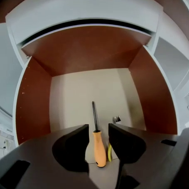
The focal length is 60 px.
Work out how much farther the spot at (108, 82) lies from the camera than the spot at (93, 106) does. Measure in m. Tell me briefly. Something like 0.024 metres.
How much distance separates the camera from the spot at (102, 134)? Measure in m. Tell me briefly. Maybe 0.142 metres.
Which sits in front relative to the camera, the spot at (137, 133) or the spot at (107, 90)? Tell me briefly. The closer one is the spot at (137, 133).
